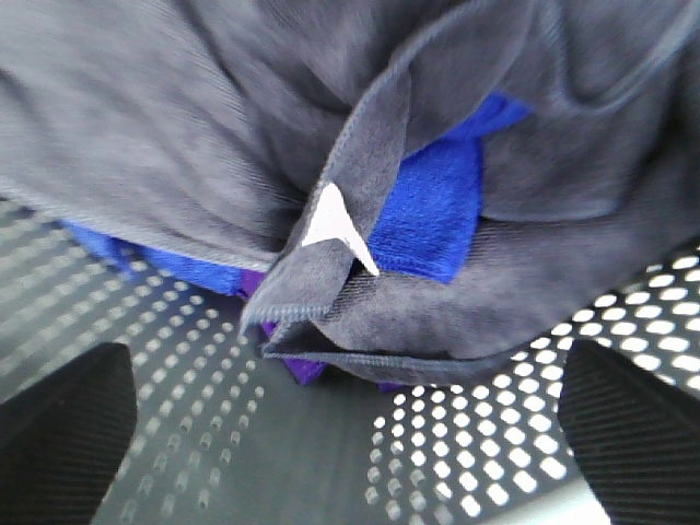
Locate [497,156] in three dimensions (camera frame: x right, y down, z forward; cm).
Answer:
(5.5, -3.0, 20.1)

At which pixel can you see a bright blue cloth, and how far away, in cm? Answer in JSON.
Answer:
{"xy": [432, 209], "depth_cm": 21.1}

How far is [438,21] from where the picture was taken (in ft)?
0.54

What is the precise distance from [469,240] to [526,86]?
5.9 centimetres

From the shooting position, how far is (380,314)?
0.755ft

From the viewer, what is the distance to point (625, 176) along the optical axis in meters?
0.19

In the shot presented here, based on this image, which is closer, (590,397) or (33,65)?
(590,397)

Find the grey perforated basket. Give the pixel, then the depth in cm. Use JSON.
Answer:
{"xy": [459, 439], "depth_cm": 21.5}

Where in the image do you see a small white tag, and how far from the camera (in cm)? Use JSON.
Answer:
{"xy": [334, 219], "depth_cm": 18.3}

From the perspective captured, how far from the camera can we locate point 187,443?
0.22m

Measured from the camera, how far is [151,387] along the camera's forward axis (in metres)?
0.23

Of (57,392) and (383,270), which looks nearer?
(57,392)

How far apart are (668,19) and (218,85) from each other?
155 mm

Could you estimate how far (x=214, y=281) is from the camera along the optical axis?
0.27 m

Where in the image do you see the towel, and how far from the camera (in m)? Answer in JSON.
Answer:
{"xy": [198, 131], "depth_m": 0.220}

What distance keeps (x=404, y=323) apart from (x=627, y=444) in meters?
0.13

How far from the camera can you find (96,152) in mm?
230

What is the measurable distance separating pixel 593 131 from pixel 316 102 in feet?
0.33

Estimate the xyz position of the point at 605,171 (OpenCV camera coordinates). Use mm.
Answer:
(89, -23, 188)

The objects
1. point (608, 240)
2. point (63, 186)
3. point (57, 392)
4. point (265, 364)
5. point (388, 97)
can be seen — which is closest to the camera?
point (57, 392)

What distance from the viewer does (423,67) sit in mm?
173
